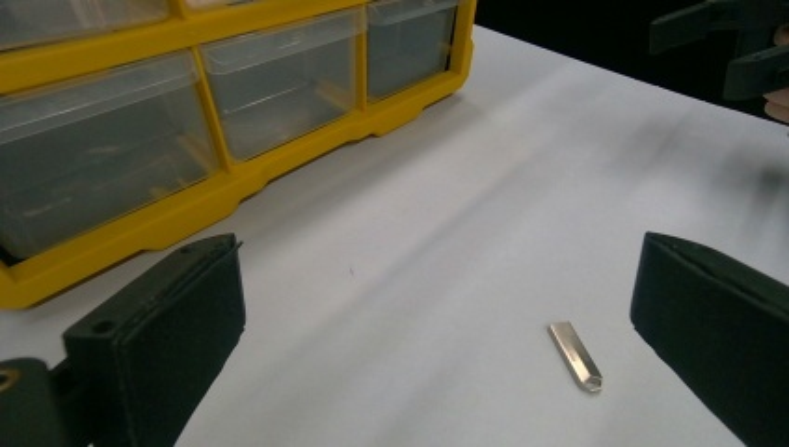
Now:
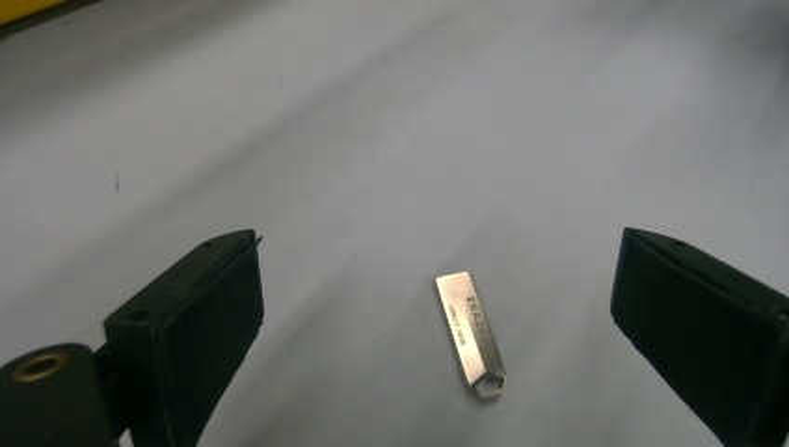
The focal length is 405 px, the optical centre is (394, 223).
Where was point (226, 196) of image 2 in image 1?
[414, 278]
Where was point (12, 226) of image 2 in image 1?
[300, 294]
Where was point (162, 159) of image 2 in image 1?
[372, 256]
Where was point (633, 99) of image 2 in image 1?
[653, 216]
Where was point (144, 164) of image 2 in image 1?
[362, 259]
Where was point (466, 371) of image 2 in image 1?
[579, 376]
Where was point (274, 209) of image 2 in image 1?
[444, 285]
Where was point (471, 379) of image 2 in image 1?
[583, 380]
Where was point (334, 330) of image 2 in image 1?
[495, 353]
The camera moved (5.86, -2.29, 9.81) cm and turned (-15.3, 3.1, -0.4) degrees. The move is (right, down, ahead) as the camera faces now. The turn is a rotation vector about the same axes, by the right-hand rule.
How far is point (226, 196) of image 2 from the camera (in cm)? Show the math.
In image 1: (414, 278)
Lens distortion: small
Without the rotation = (414, 278) rotated by (15.3, -3.1, 0.4) degrees = (392, 169)
Shift in x = 392 − 226 = 166 px
Pixels from centre = 392 − 394 = -2 px
Depth = (focal length × move right − pixels from centre × move ahead) ÷ shift = (405 × 5.86 − (-2) × 9.81) ÷ 166 = (2373.3 − (-19.62)) ÷ 166 = 2392.92 ÷ 166 = 14.4 cm
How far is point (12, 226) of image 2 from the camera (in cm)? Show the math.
In image 1: (300, 294)
Lens distortion: small
Without the rotation = (300, 294) rotated by (15.3, -3.1, 0.4) degrees = (277, 184)
Shift in x = 277 − 12 = 265 px
Pixels from centre = 277 − 394 = -117 px
Depth = (focal length × move right − pixels from centre × move ahead) ÷ shift = (405 × 5.86 − (-117) × 9.81) ÷ 265 = (2373.3 − (-1147.77)) ÷ 265 = 3521.07 ÷ 265 = 13.3 cm
